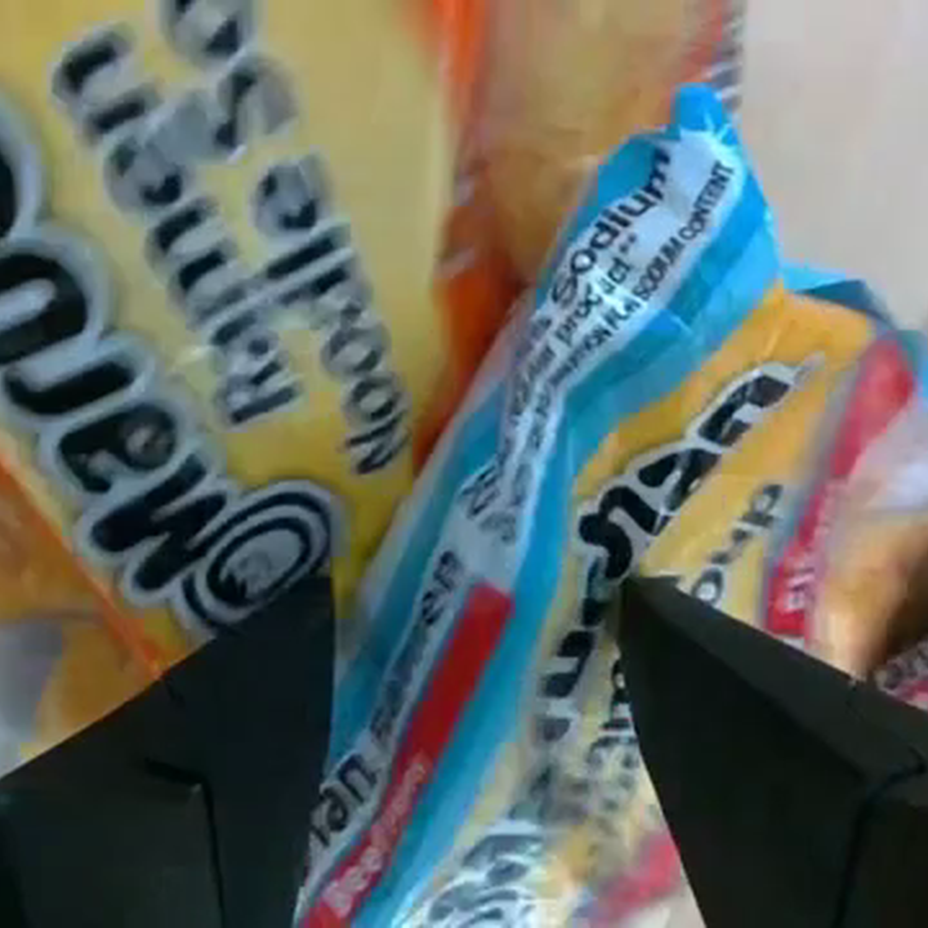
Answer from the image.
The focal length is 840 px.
How much higher or lower than the tool line is the blue-edged packet at 573,519, as seen by the wrist camera (cm)?
Answer: Up 1.7 centimetres.
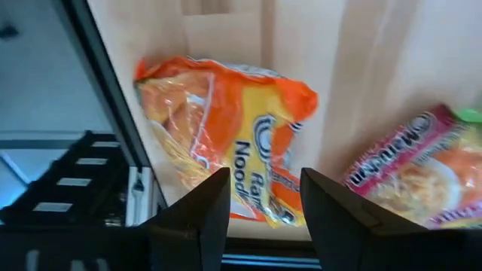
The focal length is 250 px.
How much higher or lower than the tool line is the orange packet at 226,135, as seen by the wrist camera (cm)?
Answer: Up 0.8 centimetres.
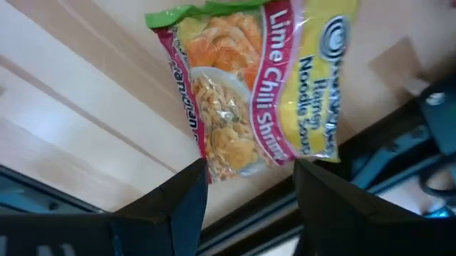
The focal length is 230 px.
How much higher or lower than the tool line is the lime chili shrimp packet at 249,84, as seen by the wrist camera?
A: up 3.2 centimetres
B: down 3.2 centimetres
Answer: A
